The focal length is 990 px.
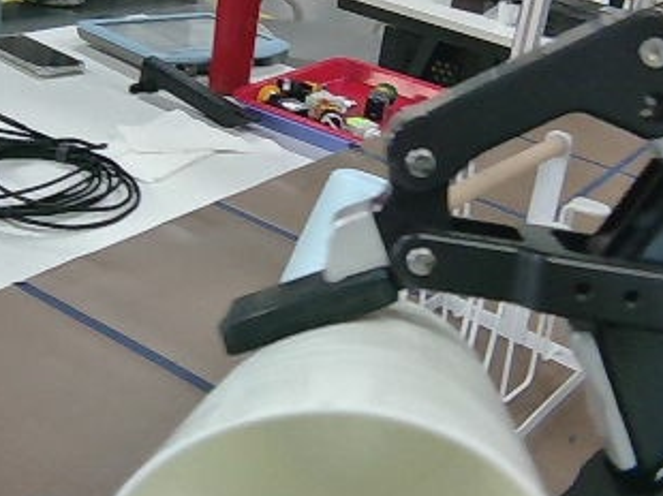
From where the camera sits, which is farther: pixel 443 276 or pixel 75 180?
pixel 75 180

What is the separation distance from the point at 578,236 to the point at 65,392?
0.505 m

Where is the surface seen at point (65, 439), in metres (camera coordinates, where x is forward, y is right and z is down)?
(0.608, -0.162, 0.115)

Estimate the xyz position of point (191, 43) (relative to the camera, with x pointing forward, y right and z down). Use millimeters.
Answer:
(1529, -221, -321)

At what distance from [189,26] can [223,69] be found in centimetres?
24.2

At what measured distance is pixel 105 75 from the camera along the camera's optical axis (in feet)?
4.693

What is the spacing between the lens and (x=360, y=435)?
202 mm

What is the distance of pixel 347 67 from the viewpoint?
156.3 centimetres

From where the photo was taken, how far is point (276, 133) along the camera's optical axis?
131.9cm

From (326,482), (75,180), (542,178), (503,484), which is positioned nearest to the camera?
(503,484)

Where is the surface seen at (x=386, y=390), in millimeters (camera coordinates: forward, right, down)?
(159, 9, 22)

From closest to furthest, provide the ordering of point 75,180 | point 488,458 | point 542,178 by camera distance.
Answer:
point 488,458 → point 542,178 → point 75,180

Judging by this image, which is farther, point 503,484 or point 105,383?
point 105,383

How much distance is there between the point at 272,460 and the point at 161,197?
924 mm

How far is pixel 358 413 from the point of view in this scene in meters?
0.152

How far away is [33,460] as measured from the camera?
1.922 feet

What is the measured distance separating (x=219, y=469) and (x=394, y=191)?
0.206 feet

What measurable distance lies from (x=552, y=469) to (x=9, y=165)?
70.9cm

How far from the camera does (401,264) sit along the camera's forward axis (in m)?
0.193

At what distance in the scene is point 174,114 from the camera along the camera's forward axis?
1333mm

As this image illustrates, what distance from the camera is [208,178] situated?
3.841 ft

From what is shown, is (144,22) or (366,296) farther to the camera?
(144,22)

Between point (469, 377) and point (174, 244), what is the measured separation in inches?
26.77
